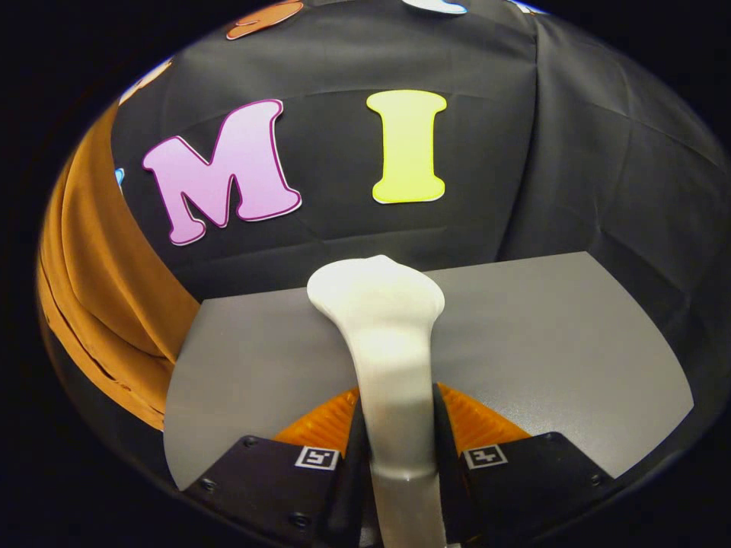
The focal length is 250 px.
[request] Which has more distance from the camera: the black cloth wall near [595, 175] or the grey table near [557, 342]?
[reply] the black cloth wall
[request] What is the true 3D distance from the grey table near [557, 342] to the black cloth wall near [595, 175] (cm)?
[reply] roughly 62.6 centimeters
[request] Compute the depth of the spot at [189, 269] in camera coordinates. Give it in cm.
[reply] roughly 58.1 centimeters
